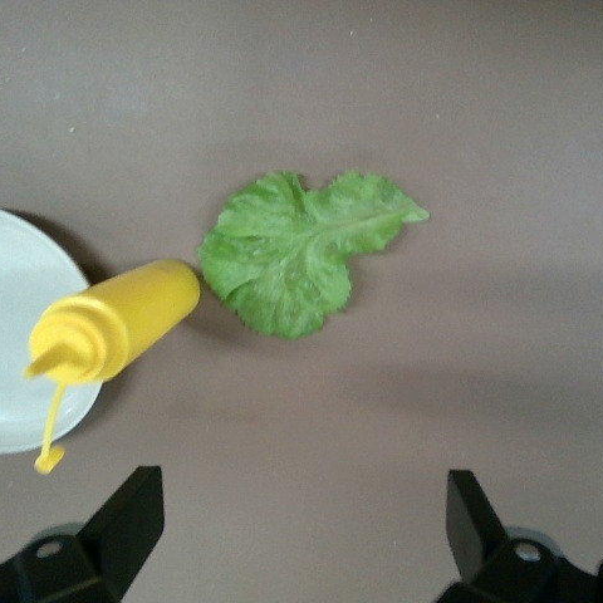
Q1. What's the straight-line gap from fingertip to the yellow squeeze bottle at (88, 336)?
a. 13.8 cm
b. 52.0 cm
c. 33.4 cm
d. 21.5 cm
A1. a. 13.8 cm

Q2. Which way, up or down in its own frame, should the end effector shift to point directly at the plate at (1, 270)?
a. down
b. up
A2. b. up

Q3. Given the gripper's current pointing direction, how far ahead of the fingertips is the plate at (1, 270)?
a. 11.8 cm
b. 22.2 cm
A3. b. 22.2 cm

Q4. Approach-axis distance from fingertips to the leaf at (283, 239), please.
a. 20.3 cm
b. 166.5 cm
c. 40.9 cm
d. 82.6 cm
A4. a. 20.3 cm

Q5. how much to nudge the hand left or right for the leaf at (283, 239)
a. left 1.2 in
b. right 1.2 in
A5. a. left 1.2 in

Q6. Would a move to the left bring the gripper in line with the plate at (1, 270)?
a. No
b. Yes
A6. b. Yes

